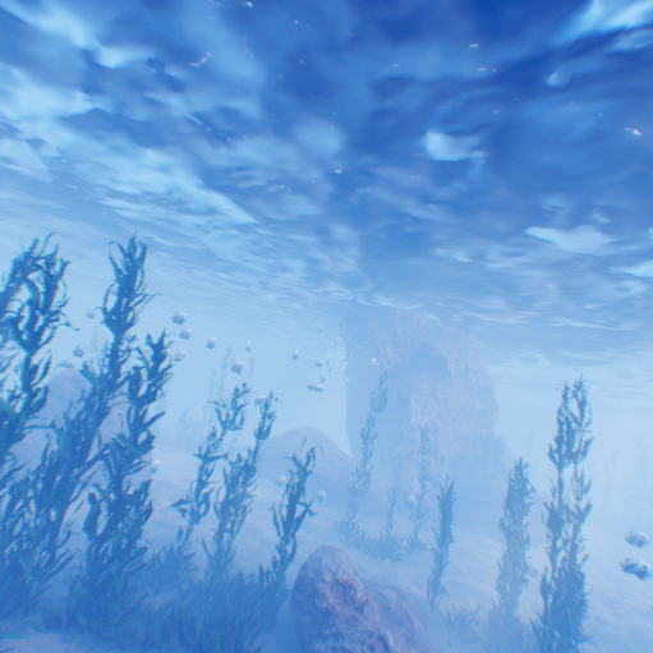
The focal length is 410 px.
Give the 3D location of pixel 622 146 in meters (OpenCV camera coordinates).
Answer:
(6.97, -4.23, 8.96)

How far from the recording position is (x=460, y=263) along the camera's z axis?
1780cm

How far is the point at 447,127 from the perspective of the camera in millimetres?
9847

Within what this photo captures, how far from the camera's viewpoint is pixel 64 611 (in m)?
9.62

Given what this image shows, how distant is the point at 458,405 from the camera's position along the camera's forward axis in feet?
89.1

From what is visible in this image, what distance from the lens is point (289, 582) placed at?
13.1 meters

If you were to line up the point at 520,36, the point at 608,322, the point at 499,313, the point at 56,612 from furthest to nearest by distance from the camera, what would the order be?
1. the point at 499,313
2. the point at 608,322
3. the point at 56,612
4. the point at 520,36

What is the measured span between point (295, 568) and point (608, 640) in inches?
436

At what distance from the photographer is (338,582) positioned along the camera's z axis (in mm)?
10354

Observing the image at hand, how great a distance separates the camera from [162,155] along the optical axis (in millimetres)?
14830

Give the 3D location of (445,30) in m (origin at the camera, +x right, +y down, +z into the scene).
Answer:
(2.26, -5.60, 7.42)

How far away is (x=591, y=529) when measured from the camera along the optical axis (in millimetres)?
32789

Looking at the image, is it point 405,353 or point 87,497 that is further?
point 405,353

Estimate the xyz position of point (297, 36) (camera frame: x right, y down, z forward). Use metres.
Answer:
(-0.58, -6.06, 8.46)

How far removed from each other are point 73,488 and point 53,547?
1174 mm

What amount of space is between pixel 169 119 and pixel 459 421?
2375 cm

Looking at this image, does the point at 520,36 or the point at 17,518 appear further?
the point at 17,518

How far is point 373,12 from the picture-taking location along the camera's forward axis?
24.5 feet

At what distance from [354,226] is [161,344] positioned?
9478mm

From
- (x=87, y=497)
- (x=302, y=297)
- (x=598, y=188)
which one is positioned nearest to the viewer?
(x=598, y=188)

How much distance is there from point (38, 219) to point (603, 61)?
98.3 ft

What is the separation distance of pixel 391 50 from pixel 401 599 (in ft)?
45.0
